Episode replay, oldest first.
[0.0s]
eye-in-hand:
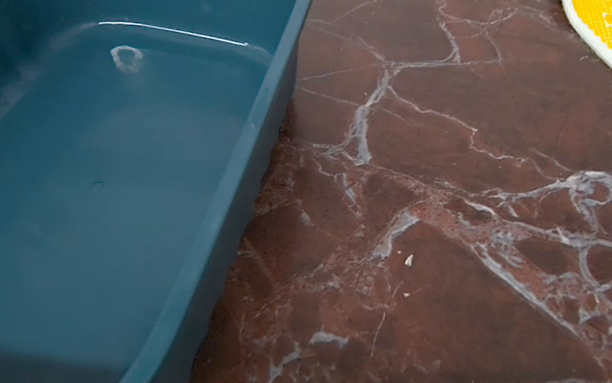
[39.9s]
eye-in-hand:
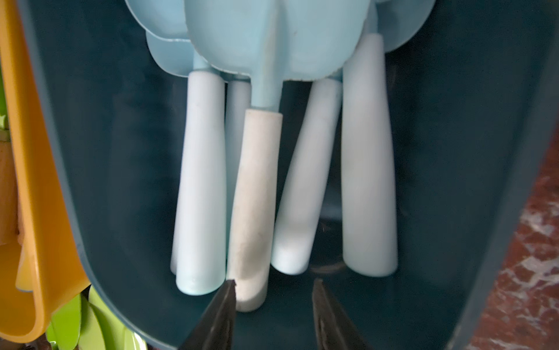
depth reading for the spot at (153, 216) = 5.0 in.
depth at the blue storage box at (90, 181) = 3.8 in.
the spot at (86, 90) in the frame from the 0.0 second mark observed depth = 10.0 in.
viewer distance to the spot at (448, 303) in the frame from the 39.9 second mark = 2.6 in.
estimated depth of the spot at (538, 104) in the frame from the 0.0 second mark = 10.2 in.
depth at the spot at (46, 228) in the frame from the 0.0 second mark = 8.0 in.
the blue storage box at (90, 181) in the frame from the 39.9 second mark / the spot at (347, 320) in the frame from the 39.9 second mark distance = 5.0 in.
